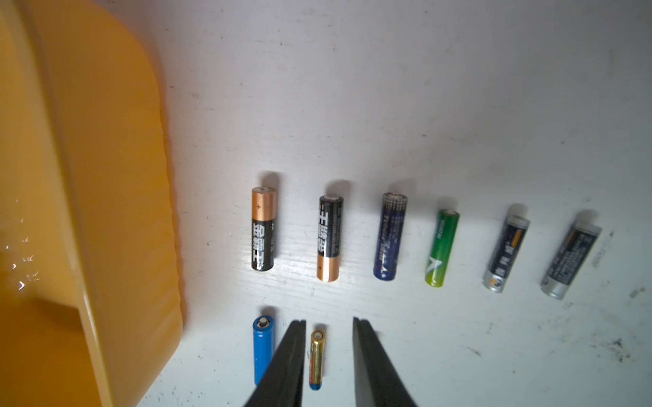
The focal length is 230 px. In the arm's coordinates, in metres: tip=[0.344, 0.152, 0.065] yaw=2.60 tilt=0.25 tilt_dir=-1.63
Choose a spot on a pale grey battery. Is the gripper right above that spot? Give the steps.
Pale grey battery: pixel (580, 239)
Where the gripper would land: (335, 275)
Gap right in the image ≈ 0.128 m
Gap up in the image ≈ 0.026 m
Image right, in the arm's axes = (cos(yaw), sin(yaw)) = (cos(2.60), sin(2.60)) = (-0.857, 0.516)
Image up, in the arm's axes = (-sin(yaw), cos(yaw)) = (-0.516, -0.857)
Move = gap right × image right + gap up × image up = 0.128 × (-0.857, 0.516) + 0.026 × (-0.516, -0.857) = (-0.123, 0.044) m
Goal = tip + move = (0.344, 0.152) + (-0.123, 0.044) = (0.221, 0.196) m
Length of the move = √((-0.123)² + 0.044²) = 0.131 m
Lined up (within 0.02 m)? 0.131 ≥ 0.02, so no
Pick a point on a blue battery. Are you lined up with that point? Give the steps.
Blue battery: pixel (395, 201)
Where the gripper would land: (335, 275)
Gap right in the image ≈ 0.031 m
Gap up in the image ≈ 0.043 m
Image right, in the arm's axes = (cos(yaw), sin(yaw)) = (cos(2.60), sin(2.60)) = (-0.857, 0.516)
Image up, in the arm's axes = (-sin(yaw), cos(yaw)) = (-0.516, -0.857)
Move = gap right × image right + gap up × image up = 0.031 × (-0.857, 0.516) + 0.043 × (-0.516, -0.857) = (-0.049, -0.021) m
Goal = tip + move = (0.344, 0.152) + (-0.049, -0.021) = (0.295, 0.131) m
Length of the move = √((-0.049)² + (-0.021)²) = 0.053 m
Lined up (within 0.02 m)? 0.053 ≥ 0.02, so no
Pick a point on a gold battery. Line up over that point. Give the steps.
Gold battery: pixel (318, 338)
Where the gripper would land: (335, 275)
Gap right in the image ≈ -0.012 m
Gap up in the image ≈ -0.050 m
Image right, in the arm's axes = (cos(yaw), sin(yaw)) = (cos(2.60), sin(2.60)) = (-0.857, 0.516)
Image up, in the arm's axes = (-sin(yaw), cos(yaw)) = (-0.516, -0.857)
Move = gap right × image right + gap up × image up = -0.012 × (-0.857, 0.516) + (-0.050) × (-0.516, -0.857) = (0.036, 0.037) m
Goal = tip + move = (0.344, 0.152) + (0.036, 0.037) = (0.380, 0.189) m
Length of the move = √(0.036² + 0.037²) = 0.052 m
Lined up to begin with (within 0.02 m)? 0.052 ≥ 0.02, so no
